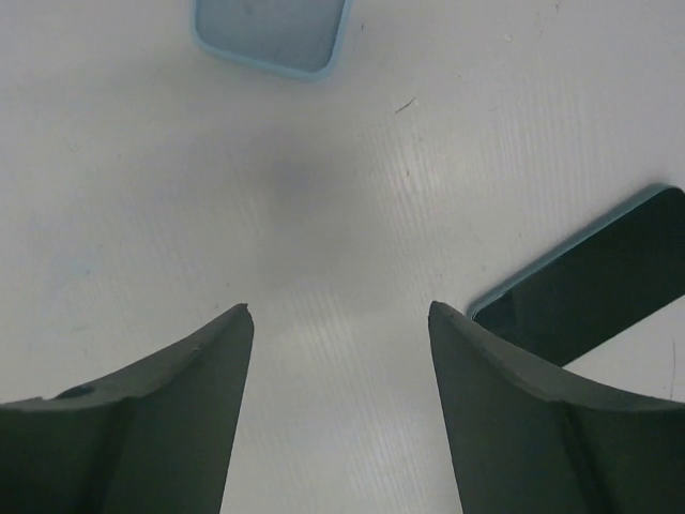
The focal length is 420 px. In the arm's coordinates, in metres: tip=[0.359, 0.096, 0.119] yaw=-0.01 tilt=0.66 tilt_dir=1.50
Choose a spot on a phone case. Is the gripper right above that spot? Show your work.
Phone case: at (273, 32)
Where the gripper would land: (334, 251)
Error right in the image ≈ -0.031 m
Error up in the image ≈ 0.120 m
Image right, in the arm's axes = (cos(yaw), sin(yaw)) = (cos(-0.01), sin(-0.01)) = (1.000, -0.010)
Image up, in the arm's axes = (-sin(yaw), cos(yaw)) = (0.010, 1.000)
Move = error right × image right + error up × image up = -0.031 × (1.000, -0.010) + 0.120 × (0.010, 1.000) = (-0.030, 0.120) m
Target = tip + move = (0.359, 0.096) + (-0.030, 0.120) = (0.329, 0.216) m
Length of the move = √((-0.030)² + 0.120²) = 0.124 m
Lined up (within 0.02 m)? 0.124 ≥ 0.02, so no
